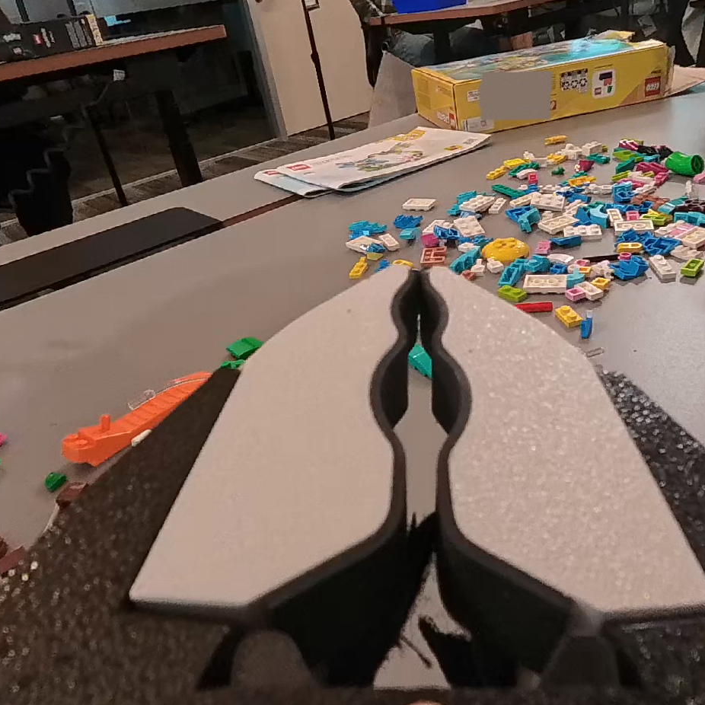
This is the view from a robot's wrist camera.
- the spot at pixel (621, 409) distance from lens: 0.085 metres
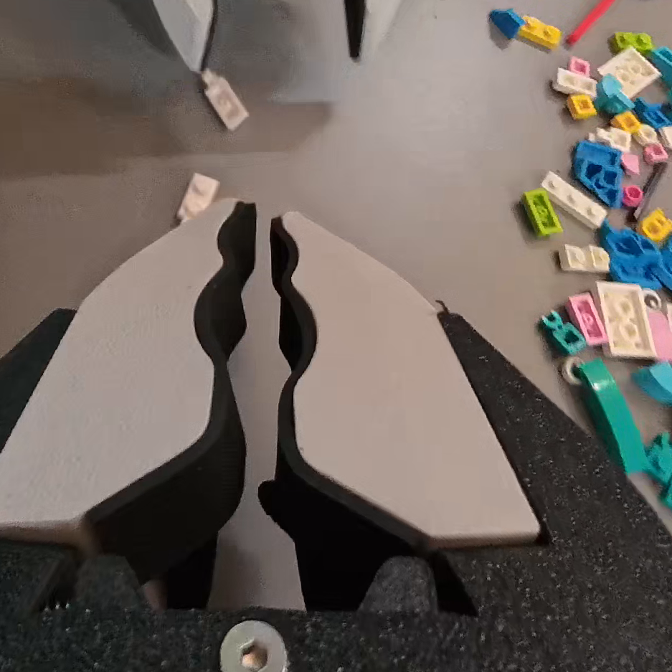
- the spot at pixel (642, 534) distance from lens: 0.072 metres
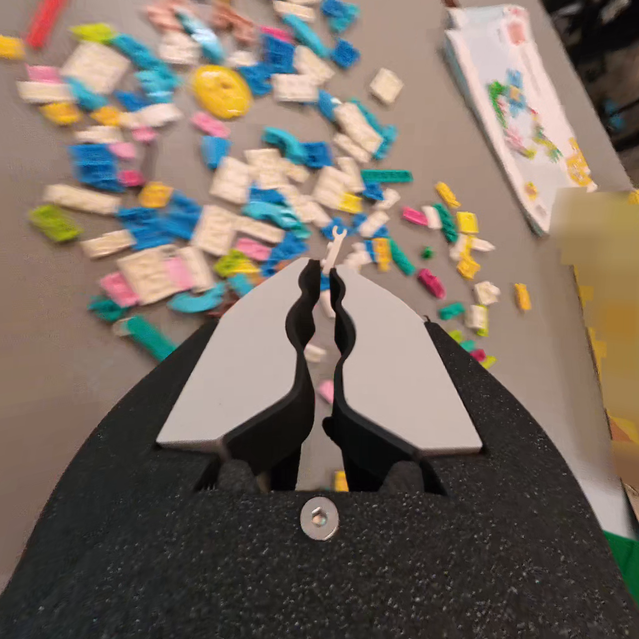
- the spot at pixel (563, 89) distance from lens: 0.348 metres
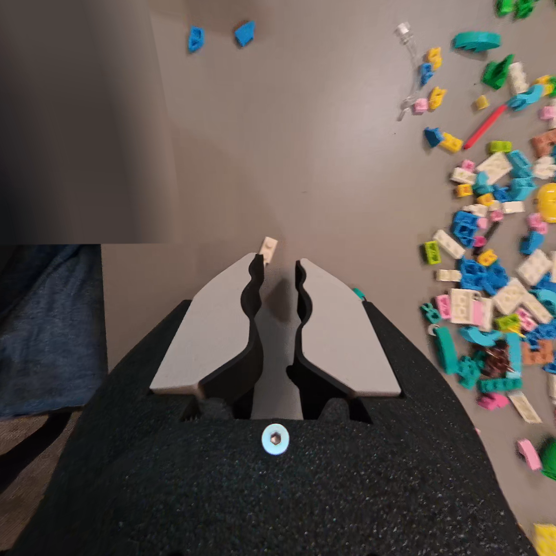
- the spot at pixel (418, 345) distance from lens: 0.164 metres
